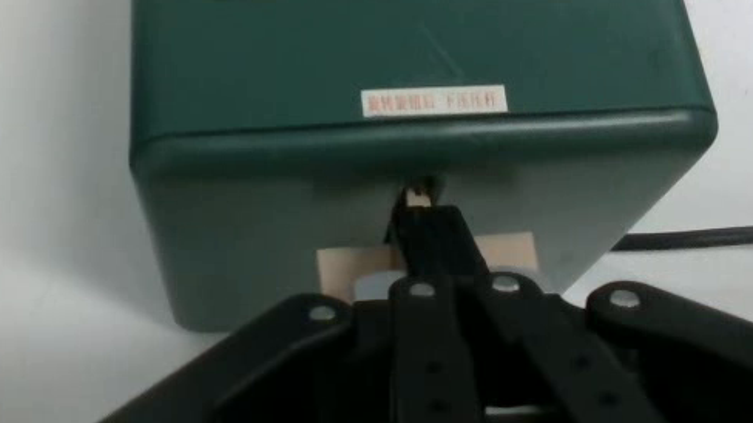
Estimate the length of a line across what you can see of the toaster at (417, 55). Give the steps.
Actual size ≈ 12.1 cm
Opposite edges: (133, 55), (698, 55)
Size in pixels = 698 - 133 = 565 px
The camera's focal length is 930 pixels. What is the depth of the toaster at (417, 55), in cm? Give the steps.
Depth = focal length × actual size / size in pixels = 930 × 12.1 / 565 = 19.9 cm
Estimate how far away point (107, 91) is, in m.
0.372
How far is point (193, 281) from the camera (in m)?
0.265
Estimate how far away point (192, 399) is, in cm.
12.2
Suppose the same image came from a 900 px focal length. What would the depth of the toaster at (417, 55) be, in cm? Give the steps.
Depth = focal length × actual size / size in pixels = 900 × 12.1 / 565 = 19.3 cm
